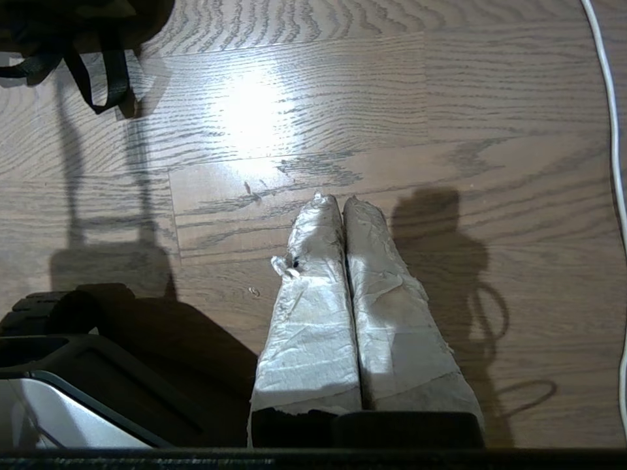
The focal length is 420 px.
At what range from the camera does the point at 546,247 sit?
54.6 centimetres

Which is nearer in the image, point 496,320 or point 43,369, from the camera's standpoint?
point 43,369

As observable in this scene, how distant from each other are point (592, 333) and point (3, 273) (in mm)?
802

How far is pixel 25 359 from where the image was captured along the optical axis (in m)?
0.342

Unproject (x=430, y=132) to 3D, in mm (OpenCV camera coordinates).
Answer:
(143, -126, 524)

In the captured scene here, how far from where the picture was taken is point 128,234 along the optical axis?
0.553m

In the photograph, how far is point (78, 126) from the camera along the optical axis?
53.0 centimetres

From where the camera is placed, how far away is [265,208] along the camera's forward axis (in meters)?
0.544

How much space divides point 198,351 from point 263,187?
0.243 metres

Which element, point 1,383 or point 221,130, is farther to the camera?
point 221,130

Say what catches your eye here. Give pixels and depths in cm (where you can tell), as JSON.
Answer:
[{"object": "floor", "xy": [472, 97], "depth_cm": 51.6}, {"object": "white cable", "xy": [616, 163]}]

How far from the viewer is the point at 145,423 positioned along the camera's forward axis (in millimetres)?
340

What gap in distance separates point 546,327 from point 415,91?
355 mm

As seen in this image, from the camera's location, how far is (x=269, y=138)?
53.0 centimetres

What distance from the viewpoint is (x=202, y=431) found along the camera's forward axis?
380 mm

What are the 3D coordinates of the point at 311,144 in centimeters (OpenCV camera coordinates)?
(-0.3, -11.3, 53.0)

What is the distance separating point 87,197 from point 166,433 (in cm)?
34.0
